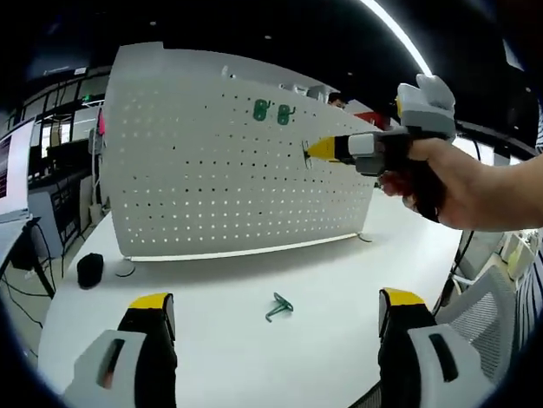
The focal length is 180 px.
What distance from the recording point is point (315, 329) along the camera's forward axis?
0.228 meters

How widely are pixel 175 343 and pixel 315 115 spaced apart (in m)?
0.496

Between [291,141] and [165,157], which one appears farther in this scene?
[291,141]

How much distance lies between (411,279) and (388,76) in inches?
144.29

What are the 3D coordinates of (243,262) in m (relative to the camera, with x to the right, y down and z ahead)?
(-0.062, 0.127, 0.381)

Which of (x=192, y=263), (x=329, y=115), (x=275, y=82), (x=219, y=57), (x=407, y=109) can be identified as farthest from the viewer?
(x=275, y=82)

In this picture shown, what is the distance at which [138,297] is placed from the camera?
0.728 feet

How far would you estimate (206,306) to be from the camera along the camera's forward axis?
250 millimetres

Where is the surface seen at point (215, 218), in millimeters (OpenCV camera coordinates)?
(-113, 29, 358)

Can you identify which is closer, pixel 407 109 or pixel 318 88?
pixel 407 109

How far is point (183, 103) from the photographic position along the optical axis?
0.262m

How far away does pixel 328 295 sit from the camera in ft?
0.996

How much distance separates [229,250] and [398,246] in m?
0.557

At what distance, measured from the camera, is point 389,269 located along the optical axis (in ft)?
1.272

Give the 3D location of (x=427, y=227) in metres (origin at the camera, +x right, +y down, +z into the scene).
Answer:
(0.876, 0.124, 0.752)

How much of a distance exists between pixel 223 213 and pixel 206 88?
24.6 centimetres

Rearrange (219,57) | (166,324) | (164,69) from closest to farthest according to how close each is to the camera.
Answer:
(166,324)
(164,69)
(219,57)

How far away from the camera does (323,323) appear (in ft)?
0.785

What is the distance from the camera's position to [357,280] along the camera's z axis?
13.66 inches

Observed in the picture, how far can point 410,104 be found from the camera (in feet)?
0.393

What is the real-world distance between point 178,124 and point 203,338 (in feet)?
1.117

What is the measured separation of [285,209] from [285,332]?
26.7 cm
